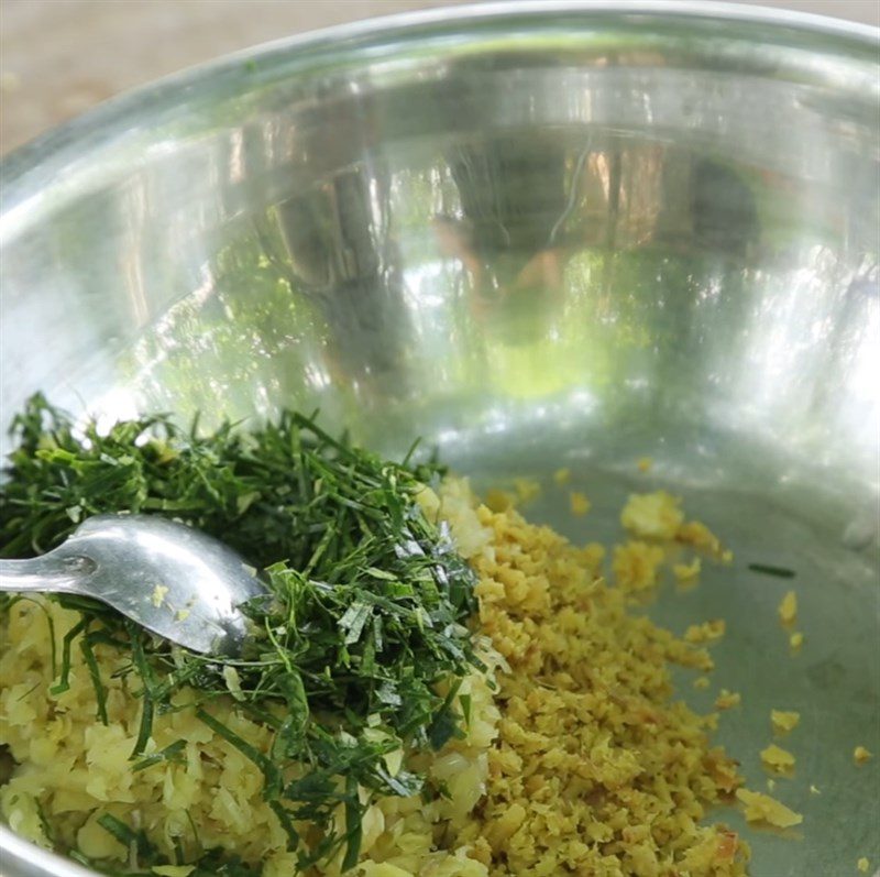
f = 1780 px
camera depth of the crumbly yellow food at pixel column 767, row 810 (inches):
13
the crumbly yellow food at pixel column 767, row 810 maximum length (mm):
13
